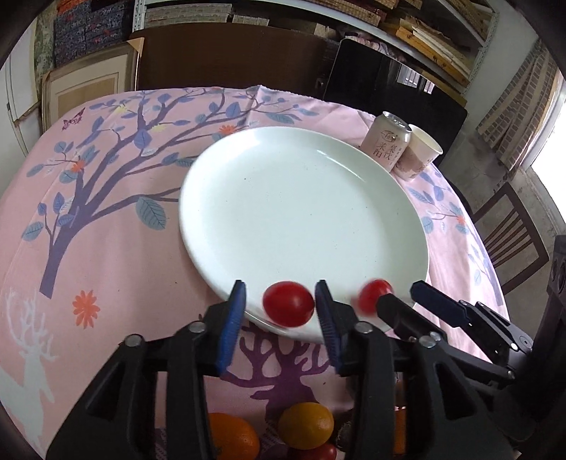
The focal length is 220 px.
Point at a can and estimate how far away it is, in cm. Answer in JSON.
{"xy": [388, 138], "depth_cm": 26.4}
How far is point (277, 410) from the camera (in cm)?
11.8
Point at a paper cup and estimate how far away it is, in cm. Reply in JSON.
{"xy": [423, 149], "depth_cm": 26.6}
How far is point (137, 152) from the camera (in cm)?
22.3
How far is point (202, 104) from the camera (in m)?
0.309
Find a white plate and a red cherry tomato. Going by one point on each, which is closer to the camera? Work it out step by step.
White plate: pixel (276, 203), depth ≈ 21.9 cm
Red cherry tomato: pixel (287, 302), depth ≈ 10.8 cm
Compare the depths: 10.8 < 21.9
Answer: red cherry tomato
